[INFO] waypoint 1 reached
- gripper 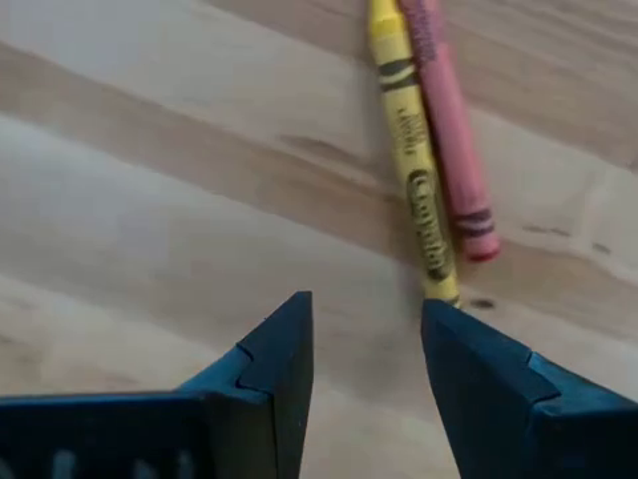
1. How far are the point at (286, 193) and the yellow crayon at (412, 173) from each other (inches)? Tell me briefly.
1.3 inches or so.
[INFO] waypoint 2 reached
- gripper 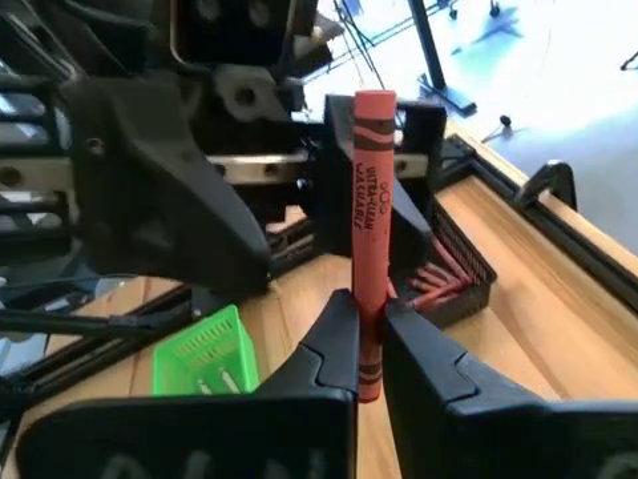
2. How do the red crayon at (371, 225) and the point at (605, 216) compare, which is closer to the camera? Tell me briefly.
Closer: the red crayon at (371, 225)
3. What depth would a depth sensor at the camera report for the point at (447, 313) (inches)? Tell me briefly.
16.1 inches or so.
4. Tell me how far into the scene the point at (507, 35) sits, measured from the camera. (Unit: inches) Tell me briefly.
It's 109.6 inches away.
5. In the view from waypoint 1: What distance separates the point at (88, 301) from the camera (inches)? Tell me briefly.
Maybe 5.0 inches.
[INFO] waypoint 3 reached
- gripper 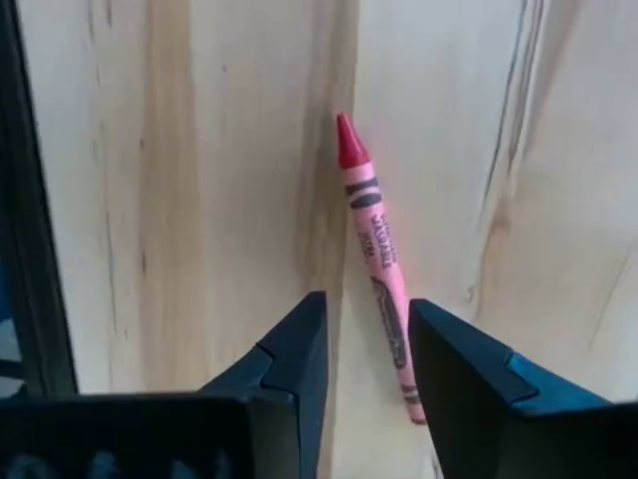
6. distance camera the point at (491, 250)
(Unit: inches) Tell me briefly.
The depth is 4.6 inches.
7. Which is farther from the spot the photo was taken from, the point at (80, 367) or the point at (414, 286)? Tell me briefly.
It's the point at (80, 367).
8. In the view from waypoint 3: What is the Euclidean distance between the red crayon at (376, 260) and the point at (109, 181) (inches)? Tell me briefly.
Somewhere around 3.3 inches.
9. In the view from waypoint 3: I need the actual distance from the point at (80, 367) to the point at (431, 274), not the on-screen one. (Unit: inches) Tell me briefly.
5.1 inches
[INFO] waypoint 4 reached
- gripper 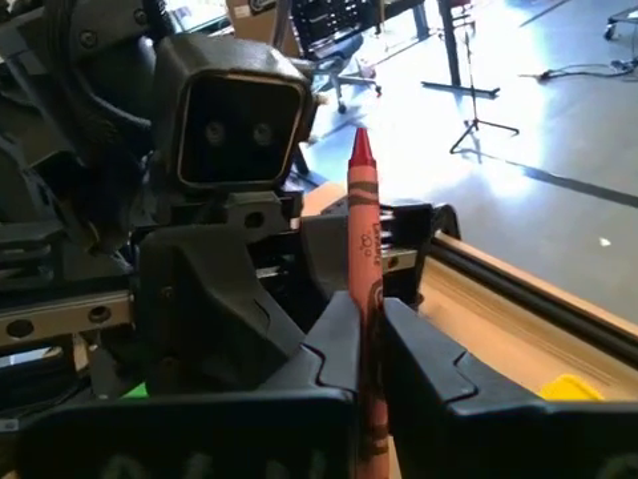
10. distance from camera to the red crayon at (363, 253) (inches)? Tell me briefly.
That's 4.0 inches.
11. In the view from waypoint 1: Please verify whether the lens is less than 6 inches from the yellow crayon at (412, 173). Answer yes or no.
yes
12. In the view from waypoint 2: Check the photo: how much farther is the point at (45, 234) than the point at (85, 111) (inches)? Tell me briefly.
Around 1.1 inches deeper.
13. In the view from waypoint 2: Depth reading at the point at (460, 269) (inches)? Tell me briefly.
Around 18.2 inches.
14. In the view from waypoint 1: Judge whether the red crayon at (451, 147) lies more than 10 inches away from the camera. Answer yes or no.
no
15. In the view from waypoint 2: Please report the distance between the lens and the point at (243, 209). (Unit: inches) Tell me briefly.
Roughly 3.9 inches from the viewpoint.
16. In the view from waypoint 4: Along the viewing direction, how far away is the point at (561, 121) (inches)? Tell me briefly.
94.5 inches from the camera.
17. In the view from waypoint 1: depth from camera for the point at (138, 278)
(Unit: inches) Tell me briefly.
The point at (138, 278) sits about 4.9 inches away.
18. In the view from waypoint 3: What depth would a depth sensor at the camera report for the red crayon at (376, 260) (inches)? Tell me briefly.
That's 4.7 inches.
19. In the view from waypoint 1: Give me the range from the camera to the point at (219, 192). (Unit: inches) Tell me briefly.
4.6 inches, roughly.
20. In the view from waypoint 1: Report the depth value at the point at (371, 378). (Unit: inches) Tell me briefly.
The depth is 5.0 inches.
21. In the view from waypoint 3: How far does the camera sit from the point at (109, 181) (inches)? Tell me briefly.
About 5.2 inches.
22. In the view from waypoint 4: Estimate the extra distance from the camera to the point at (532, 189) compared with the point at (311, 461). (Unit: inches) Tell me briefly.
Estimated 77.3 inches.
